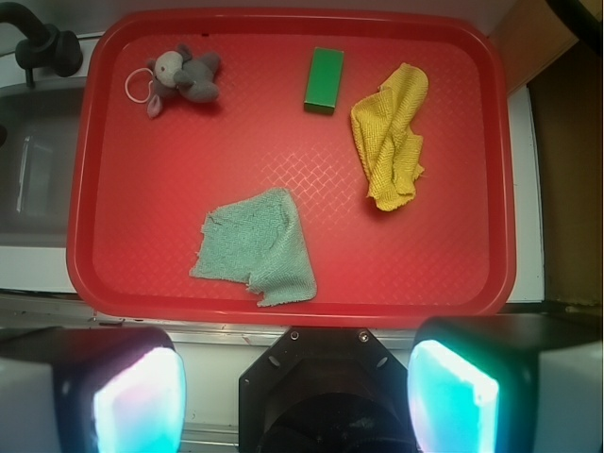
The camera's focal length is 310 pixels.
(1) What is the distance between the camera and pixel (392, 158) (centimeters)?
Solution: 27.2
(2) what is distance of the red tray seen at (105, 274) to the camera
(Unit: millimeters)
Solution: 294
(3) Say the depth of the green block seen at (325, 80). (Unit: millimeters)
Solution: 296
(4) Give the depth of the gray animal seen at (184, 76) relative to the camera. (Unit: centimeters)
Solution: 26.3
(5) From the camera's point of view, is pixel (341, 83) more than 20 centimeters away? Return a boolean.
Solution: True
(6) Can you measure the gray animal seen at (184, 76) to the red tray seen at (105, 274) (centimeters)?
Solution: 19.8
